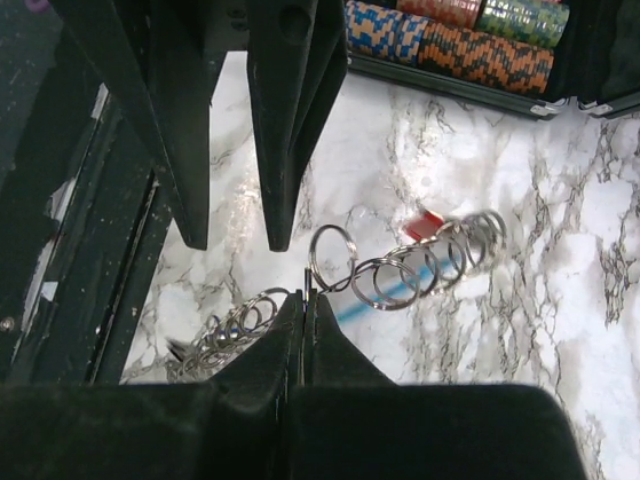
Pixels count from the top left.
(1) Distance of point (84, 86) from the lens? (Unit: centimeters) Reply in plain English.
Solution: The range from the camera to point (84, 86) is 41.0 centimeters.
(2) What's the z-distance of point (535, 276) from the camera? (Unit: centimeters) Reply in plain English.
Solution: Looking through the camera, point (535, 276) is about 37.1 centimeters away.
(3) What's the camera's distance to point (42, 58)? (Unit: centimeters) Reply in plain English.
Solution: The z-distance from the camera to point (42, 58) is 41.6 centimeters.
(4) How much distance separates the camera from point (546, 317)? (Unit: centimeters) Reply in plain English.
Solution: Measured from the camera, point (546, 317) is 36.5 centimeters away.
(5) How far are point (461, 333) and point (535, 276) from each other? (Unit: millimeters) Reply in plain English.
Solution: The actual distance between point (461, 333) and point (535, 276) is close to 79 millimeters.
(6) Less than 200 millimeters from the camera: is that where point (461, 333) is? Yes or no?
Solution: no
